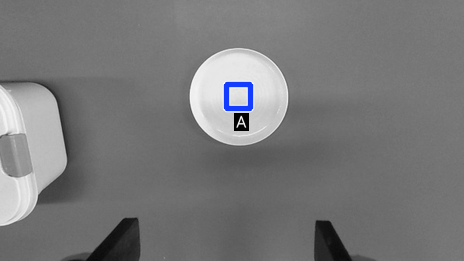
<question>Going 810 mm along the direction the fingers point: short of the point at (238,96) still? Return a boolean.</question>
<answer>False</answer>
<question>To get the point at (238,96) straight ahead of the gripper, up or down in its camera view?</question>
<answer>Up</answer>
